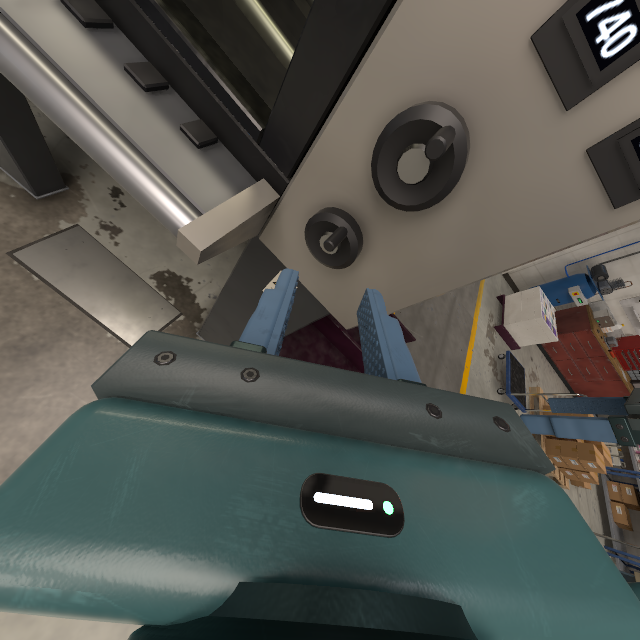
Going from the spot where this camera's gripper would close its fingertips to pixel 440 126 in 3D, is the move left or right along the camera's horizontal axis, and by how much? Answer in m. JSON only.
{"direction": "right", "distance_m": 0.096}

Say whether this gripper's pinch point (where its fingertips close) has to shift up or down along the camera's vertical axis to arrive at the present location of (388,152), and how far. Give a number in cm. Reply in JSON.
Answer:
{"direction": "up", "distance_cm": 14.8}

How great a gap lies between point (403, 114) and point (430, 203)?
0.269ft

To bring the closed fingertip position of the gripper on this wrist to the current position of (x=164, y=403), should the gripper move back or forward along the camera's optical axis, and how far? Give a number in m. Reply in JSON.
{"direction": "back", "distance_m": 0.102}

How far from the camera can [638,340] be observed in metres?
4.20

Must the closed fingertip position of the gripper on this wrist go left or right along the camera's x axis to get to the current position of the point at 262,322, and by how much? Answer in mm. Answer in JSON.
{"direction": "left", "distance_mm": 30}

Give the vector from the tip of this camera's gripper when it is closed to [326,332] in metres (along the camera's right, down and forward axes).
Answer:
(0.028, 0.083, 1.077)

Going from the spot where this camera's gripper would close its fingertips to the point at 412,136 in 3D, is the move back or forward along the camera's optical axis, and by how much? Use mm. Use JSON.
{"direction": "forward", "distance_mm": 64}

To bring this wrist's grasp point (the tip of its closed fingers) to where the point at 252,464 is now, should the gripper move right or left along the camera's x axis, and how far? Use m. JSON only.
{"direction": "left", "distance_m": 0.018}

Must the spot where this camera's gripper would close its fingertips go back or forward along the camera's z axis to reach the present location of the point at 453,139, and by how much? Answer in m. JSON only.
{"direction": "forward", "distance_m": 0.045}

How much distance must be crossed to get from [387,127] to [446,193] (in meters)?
0.08

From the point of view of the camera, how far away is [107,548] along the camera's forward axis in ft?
0.10

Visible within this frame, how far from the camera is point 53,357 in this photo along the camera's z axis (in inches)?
41.97

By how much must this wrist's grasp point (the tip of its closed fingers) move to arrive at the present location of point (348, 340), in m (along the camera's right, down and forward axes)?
(0.138, 0.121, 1.026)

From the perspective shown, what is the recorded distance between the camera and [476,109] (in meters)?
0.21

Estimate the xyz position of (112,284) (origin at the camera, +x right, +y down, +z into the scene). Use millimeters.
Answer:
(-1112, -190, 1252)

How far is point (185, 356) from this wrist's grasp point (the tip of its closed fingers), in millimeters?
104

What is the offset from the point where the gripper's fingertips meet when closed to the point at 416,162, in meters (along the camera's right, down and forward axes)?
(0.087, -0.134, 0.073)

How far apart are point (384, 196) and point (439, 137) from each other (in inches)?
3.47

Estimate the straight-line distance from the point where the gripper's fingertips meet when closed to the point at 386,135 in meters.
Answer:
0.18
